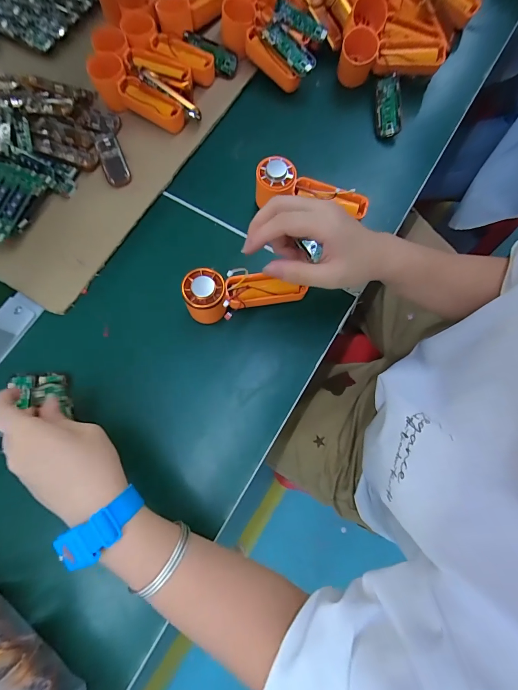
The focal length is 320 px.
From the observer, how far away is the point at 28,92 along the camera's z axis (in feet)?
1.401

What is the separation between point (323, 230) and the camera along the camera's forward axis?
0.834 ft

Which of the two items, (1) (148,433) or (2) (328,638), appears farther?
(1) (148,433)

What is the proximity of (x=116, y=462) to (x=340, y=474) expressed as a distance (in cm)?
30.2

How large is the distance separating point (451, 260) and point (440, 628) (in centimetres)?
30.4

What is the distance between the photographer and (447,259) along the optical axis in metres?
0.327

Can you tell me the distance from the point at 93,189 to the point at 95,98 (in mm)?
145

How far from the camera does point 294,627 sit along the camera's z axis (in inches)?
9.00

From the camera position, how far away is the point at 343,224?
0.257 meters

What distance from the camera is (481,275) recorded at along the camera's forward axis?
332 millimetres

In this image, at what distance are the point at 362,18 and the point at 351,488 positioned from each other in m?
0.634

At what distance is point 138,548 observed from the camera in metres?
0.242

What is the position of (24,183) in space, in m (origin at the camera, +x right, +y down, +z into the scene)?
(-0.270, -0.187, 0.368)

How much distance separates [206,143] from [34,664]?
56.1 cm

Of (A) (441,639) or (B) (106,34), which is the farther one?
(B) (106,34)

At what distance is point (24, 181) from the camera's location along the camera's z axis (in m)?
0.370

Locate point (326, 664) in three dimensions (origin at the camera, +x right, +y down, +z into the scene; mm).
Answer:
(42, 200, 199)

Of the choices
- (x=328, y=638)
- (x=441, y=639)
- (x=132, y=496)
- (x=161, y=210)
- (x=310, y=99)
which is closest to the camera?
(x=441, y=639)

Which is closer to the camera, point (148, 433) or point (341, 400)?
point (148, 433)

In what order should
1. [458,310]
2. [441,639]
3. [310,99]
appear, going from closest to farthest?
[441,639]
[458,310]
[310,99]

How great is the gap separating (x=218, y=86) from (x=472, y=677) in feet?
1.968

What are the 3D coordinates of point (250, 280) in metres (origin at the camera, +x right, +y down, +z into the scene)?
(-0.009, -0.069, 0.339)

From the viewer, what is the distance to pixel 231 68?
0.431 metres
